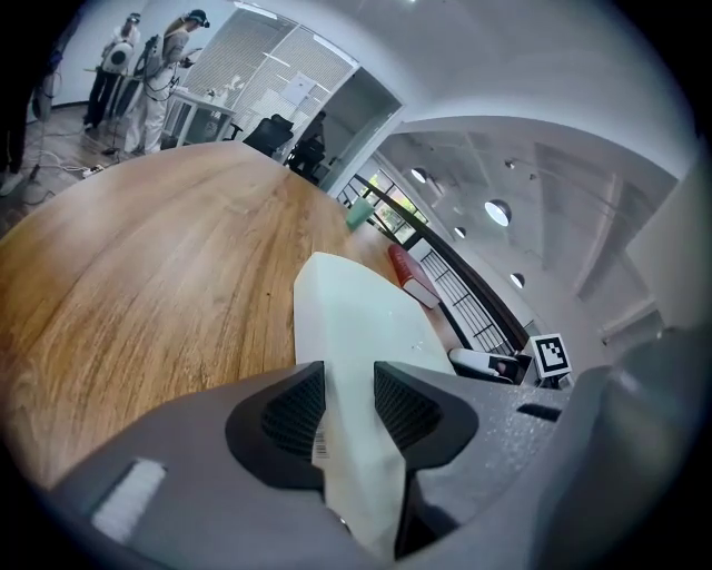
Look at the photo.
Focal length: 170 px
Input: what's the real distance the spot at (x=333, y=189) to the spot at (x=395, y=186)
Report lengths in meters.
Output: 3.80
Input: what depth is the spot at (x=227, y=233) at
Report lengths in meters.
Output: 0.19
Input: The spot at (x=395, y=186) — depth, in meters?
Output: 5.36
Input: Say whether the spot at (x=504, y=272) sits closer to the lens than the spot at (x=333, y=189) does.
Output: nope
